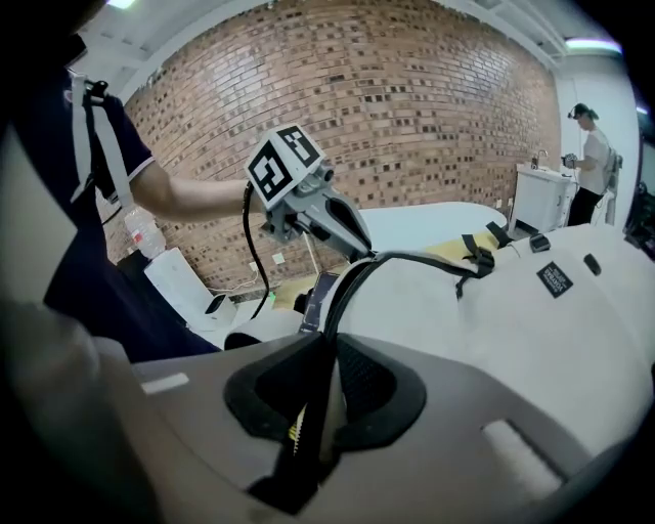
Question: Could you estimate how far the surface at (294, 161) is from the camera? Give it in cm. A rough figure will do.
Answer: Somewhere near 14 centimetres.

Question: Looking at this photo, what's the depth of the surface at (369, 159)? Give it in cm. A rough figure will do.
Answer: Maybe 91 centimetres.

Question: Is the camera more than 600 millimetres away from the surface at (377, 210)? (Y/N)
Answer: Y.

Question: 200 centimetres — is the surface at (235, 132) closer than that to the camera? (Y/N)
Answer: Y.

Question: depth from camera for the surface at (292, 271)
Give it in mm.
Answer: It's roughly 1356 millimetres from the lens.

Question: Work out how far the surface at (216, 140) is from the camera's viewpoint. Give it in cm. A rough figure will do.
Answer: Somewhere near 74 centimetres.

